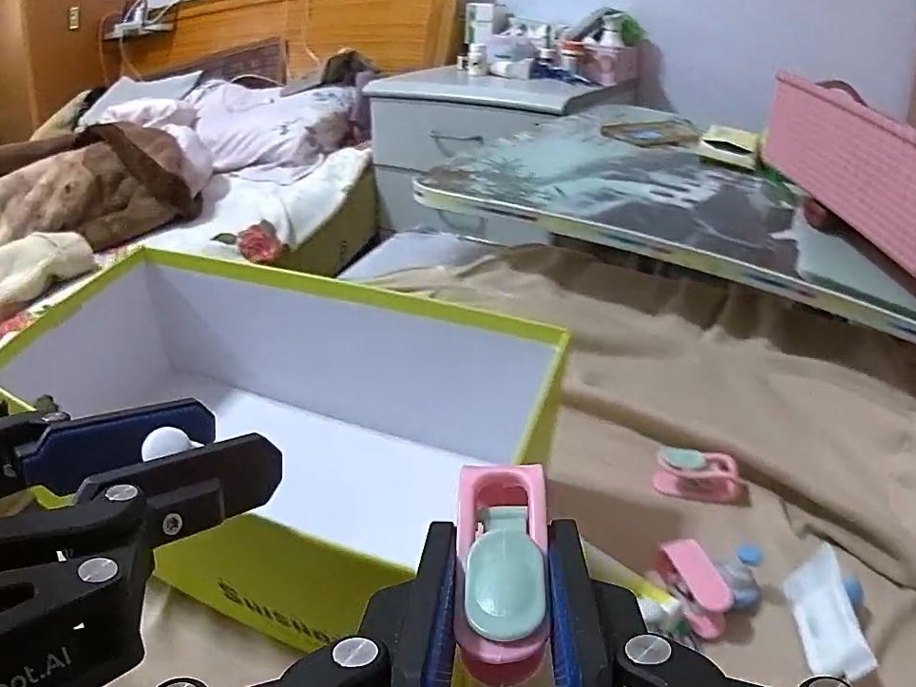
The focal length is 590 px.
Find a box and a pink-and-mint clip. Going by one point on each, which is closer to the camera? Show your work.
Box: at (377, 391), depth ≈ 32.3 cm
Pink-and-mint clip: at (504, 516), depth ≈ 12.0 cm
Compare the depths: 12.0 < 32.3
Answer: pink-and-mint clip
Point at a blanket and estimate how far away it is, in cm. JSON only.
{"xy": [103, 186], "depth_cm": 81.5}
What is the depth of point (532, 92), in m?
0.919
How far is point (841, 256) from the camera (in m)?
0.435
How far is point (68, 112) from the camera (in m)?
1.417
